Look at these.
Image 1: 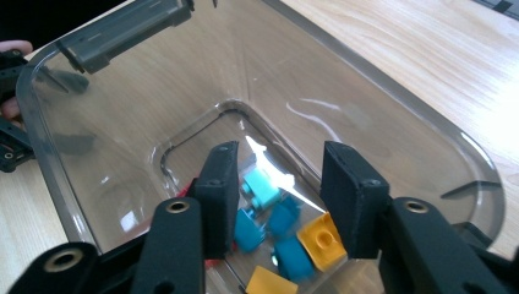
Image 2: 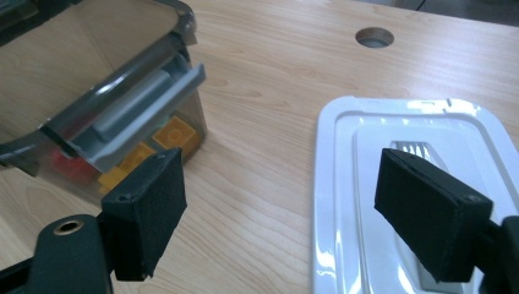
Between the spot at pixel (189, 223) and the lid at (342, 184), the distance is 13.8 cm.
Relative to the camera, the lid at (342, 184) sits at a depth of 23.1 cm.
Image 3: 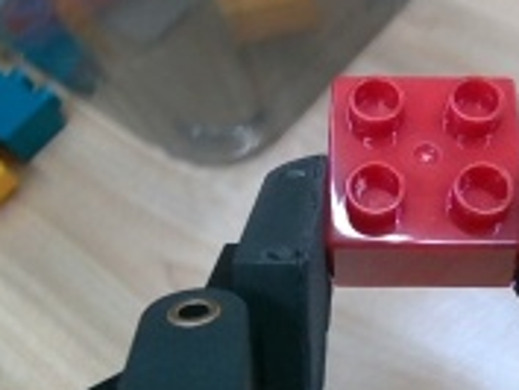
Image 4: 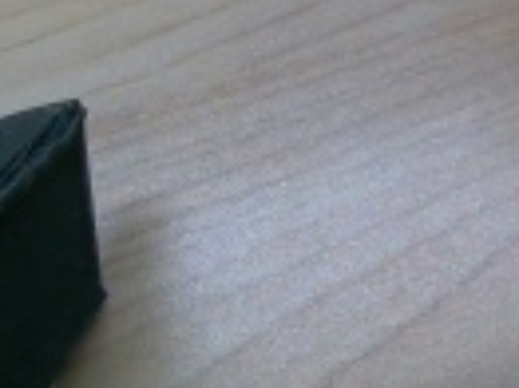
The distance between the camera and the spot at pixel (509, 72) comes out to 10.9 cm.
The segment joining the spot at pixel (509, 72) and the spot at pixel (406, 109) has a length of 1.5 cm.
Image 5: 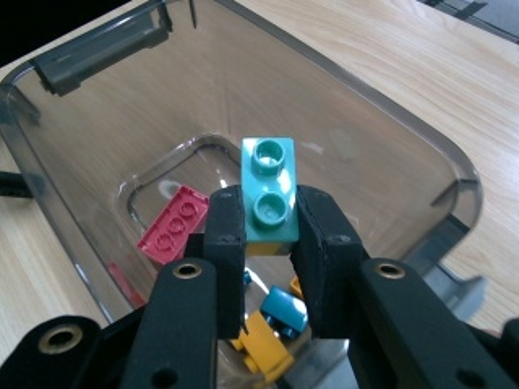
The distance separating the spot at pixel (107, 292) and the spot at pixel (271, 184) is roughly 7.0 cm.
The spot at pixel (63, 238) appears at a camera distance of 14.6 cm.
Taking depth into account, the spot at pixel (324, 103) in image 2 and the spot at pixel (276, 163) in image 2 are 9.4 cm apart.
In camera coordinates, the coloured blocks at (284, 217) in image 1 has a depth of 22.5 cm.
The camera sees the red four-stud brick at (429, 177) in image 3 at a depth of 9.8 cm.
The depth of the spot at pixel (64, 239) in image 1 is 24.4 cm.
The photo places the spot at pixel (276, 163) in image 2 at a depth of 25.8 cm.
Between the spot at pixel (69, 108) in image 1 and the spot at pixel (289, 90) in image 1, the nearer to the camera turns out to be the spot at pixel (69, 108) in image 1.
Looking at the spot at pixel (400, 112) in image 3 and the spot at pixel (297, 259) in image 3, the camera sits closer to the spot at pixel (297, 259) in image 3.
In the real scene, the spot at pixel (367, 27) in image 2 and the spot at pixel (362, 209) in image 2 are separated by 27.9 cm, point to point.
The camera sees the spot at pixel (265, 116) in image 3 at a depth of 20.4 cm.
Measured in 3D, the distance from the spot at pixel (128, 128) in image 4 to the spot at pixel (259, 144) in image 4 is 1.7 cm.
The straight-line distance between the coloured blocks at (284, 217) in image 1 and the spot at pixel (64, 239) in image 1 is 20.4 cm.
